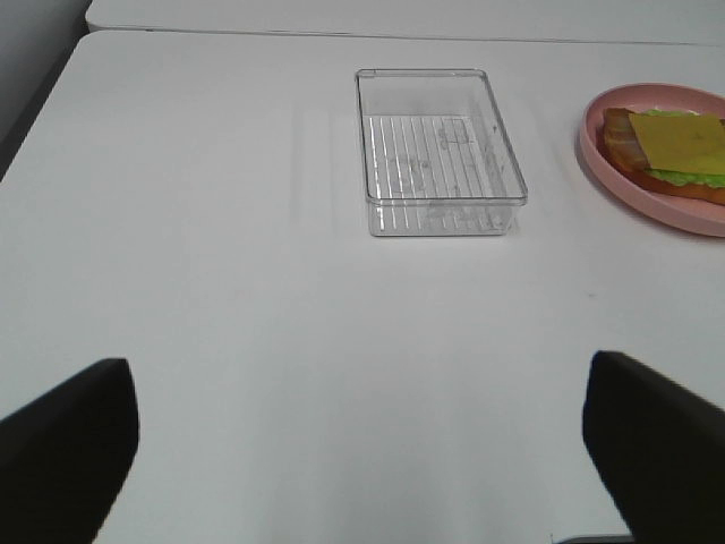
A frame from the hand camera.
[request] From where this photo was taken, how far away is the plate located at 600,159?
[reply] approx. 515 mm
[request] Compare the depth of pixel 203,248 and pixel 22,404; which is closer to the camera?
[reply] pixel 22,404
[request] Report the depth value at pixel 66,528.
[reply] approx. 94 mm
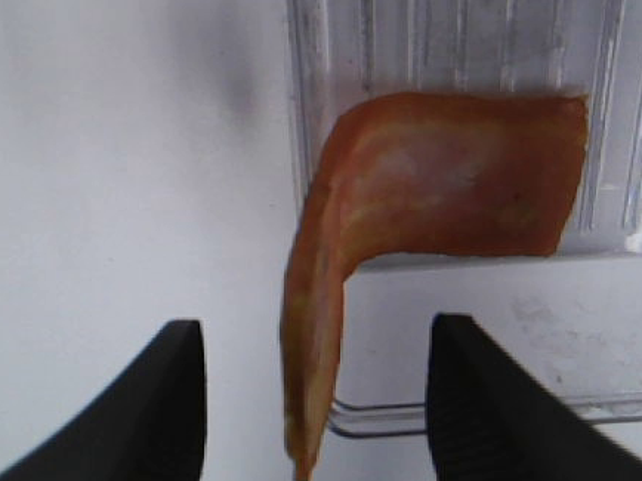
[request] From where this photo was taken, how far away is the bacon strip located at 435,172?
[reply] approx. 176 mm
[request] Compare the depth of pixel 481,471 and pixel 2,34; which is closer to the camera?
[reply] pixel 481,471
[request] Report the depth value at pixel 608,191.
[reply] approx. 187 mm
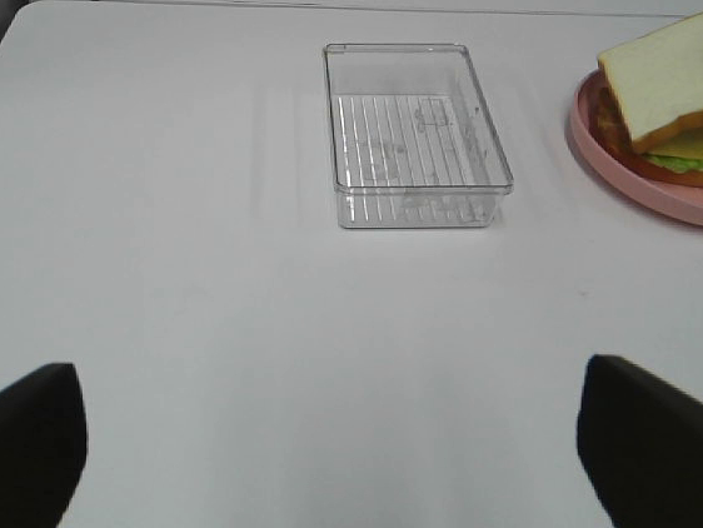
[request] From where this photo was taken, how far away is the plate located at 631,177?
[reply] approx. 501 mm
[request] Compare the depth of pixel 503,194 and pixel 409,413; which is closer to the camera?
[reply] pixel 409,413
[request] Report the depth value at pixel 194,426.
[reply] approx. 372 mm
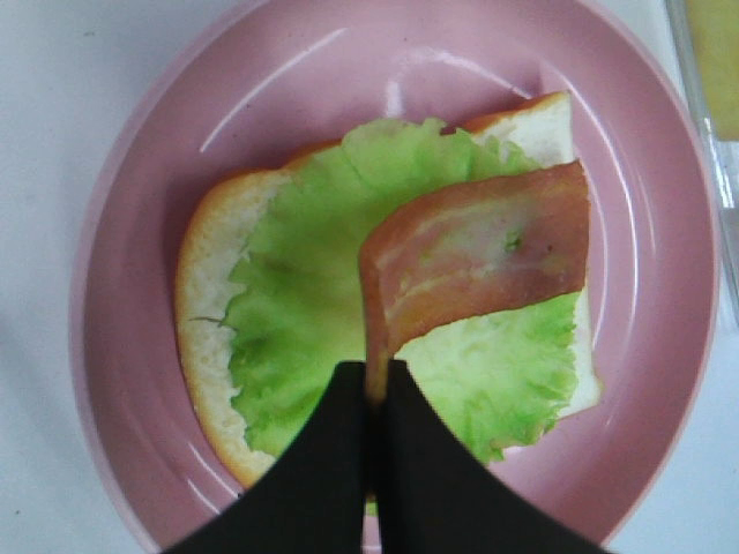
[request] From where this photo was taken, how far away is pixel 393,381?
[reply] approx. 106 mm
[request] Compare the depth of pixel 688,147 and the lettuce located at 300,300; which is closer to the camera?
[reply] the lettuce located at 300,300
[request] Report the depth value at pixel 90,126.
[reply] approx. 159 mm
